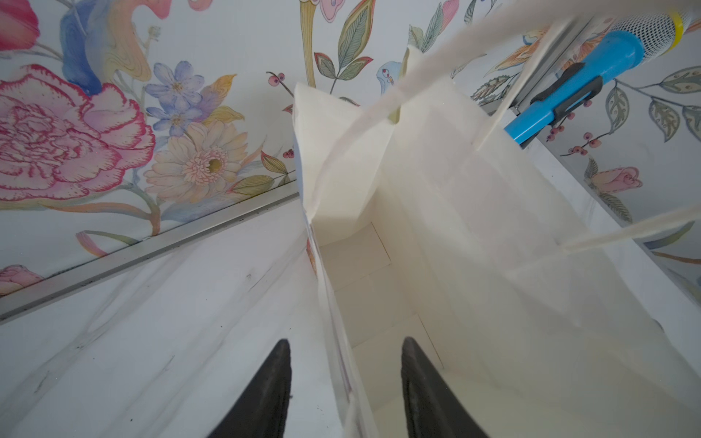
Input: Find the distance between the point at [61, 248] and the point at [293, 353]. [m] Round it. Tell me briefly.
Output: The point at [61, 248] and the point at [293, 353] are 0.32 m apart.
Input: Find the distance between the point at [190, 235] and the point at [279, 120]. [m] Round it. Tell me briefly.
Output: The point at [190, 235] and the point at [279, 120] are 0.21 m apart.
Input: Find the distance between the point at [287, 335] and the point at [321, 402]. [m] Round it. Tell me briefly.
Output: The point at [287, 335] and the point at [321, 402] are 0.08 m apart.
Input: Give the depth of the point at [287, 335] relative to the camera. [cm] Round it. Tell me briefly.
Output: The point at [287, 335] is at a depth of 32 cm.
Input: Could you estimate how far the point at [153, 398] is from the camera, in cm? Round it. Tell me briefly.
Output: Looking through the camera, the point at [153, 398] is about 28 cm away.
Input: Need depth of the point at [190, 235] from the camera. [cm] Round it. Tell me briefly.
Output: Looking through the camera, the point at [190, 235] is about 37 cm away.
